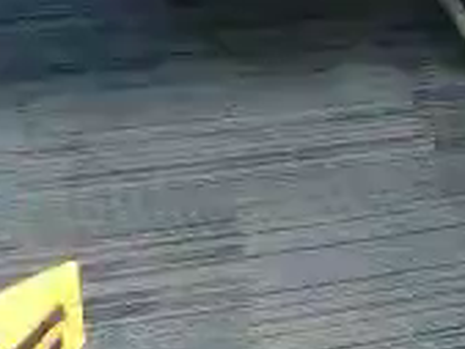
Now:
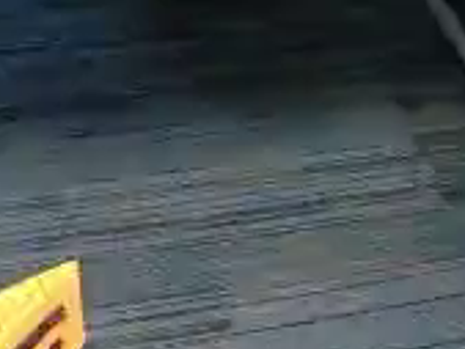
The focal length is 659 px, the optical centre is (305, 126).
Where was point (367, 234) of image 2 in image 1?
[366, 176]
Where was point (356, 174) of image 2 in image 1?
[356, 124]
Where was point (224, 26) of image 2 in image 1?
out of view
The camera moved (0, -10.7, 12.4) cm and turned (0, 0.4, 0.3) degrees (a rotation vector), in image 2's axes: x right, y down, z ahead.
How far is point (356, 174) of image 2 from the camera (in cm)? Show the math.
In image 1: (356, 124)
Lens distortion: small
With the camera's turn undone = (356, 124) rotated by (0, -0.4, -0.3) degrees = (351, 124)
Parallax in y = 124 - 174 = -50 px
Pixels from centre = 124 - 126 = -2 px
Depth = (focal length * move down - pixels from centre * move ahead) / parallax = (659 * (-10.7) - (-2) * 12.4) / (-50) = (-7051.3 - (-24.8)) / (-50) = -7026.5 / (-50) = 140.5 cm
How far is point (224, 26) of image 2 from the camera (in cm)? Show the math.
In image 1: out of view, so can't triangulate
Estimated depth ≈ 181.4 cm
